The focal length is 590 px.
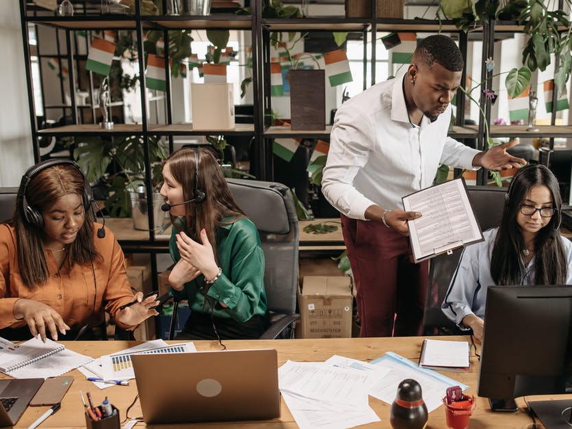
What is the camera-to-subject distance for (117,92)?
25.0 feet

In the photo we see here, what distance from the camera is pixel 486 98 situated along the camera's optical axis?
2963 millimetres

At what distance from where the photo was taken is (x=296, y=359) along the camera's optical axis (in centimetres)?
164

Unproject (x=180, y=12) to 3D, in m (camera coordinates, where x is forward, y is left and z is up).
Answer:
(2.88, 0.51, 0.98)

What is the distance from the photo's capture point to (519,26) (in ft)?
9.50

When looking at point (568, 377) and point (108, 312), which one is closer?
point (568, 377)

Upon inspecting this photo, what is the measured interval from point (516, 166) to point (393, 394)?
115 centimetres

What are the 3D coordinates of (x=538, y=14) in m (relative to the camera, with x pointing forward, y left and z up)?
(2.65, -1.15, 0.92)

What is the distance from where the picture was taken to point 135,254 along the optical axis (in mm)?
3442

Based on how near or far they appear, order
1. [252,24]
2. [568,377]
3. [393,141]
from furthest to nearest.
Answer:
[252,24] → [393,141] → [568,377]

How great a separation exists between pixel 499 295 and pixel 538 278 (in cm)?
73

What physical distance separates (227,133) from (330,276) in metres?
0.96

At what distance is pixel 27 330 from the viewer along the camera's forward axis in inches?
76.5

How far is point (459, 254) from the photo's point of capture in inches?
76.9

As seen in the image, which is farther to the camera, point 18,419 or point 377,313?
point 377,313

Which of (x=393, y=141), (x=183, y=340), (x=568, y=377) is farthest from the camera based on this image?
(x=393, y=141)

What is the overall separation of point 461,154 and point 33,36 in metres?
7.01

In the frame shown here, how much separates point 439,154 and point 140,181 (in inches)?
77.8

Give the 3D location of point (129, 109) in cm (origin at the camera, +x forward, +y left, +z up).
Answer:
(786, 206, 138)

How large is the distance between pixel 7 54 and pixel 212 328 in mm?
1971

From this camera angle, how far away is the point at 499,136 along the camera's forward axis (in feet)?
9.79

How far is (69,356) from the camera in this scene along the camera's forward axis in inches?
66.0

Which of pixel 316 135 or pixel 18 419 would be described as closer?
pixel 18 419
